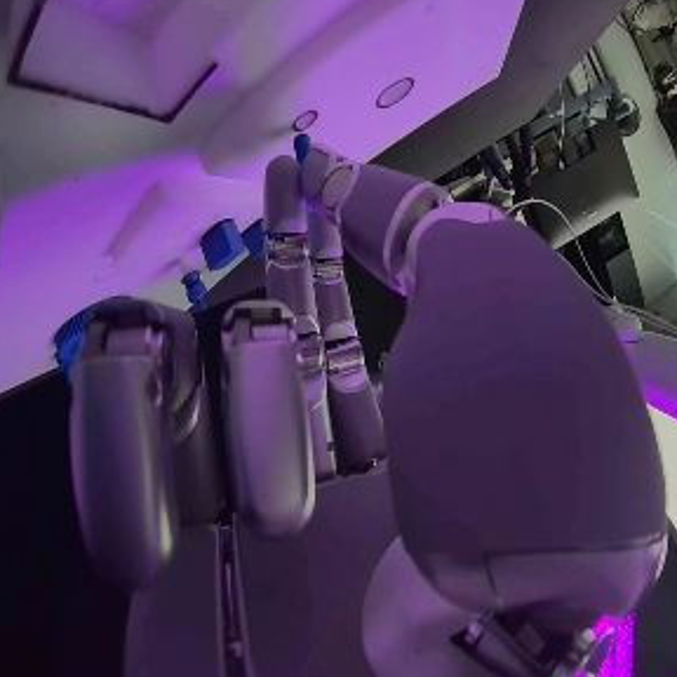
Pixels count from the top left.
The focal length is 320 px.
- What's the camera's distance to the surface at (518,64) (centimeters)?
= 20.5
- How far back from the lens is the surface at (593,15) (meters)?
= 0.148
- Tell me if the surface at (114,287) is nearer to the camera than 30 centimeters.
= Yep.
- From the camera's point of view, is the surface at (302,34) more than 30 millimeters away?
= Yep.
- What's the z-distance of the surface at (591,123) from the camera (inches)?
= 39.7
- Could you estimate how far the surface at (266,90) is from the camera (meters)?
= 0.097
